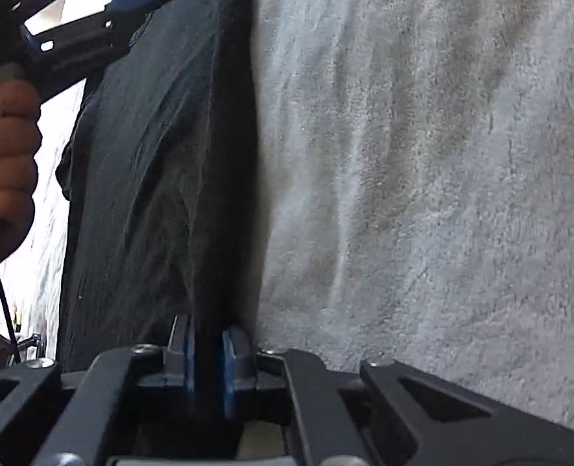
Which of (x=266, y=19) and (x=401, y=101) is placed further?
(x=266, y=19)

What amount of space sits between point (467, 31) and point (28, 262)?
901 millimetres

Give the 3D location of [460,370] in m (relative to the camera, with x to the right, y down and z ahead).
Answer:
(0.036, 0.028, 0.091)

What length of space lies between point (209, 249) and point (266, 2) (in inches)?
4.42

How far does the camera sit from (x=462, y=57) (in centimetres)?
10.4

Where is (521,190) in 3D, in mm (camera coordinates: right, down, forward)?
(47, -8, 87)

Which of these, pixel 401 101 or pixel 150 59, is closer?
pixel 401 101

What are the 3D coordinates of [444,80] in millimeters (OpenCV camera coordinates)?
(39, -36, 108)

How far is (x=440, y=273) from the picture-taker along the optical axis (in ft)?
0.334

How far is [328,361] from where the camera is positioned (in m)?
0.126

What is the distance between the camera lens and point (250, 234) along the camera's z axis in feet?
0.565

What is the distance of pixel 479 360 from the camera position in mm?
88

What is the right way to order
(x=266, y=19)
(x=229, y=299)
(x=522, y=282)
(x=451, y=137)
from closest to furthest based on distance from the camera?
(x=522, y=282) → (x=451, y=137) → (x=229, y=299) → (x=266, y=19)

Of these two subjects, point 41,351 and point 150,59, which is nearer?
point 150,59

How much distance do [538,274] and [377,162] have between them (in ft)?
0.183

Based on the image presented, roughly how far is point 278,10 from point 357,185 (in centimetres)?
9.8

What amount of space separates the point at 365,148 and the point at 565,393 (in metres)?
0.082

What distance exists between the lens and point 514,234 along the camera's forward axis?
87 millimetres

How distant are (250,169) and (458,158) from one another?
0.093 meters

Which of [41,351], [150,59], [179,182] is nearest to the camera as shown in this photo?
[179,182]

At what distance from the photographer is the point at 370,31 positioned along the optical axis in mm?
133

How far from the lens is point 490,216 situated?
9.3 cm

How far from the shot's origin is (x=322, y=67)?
151 millimetres
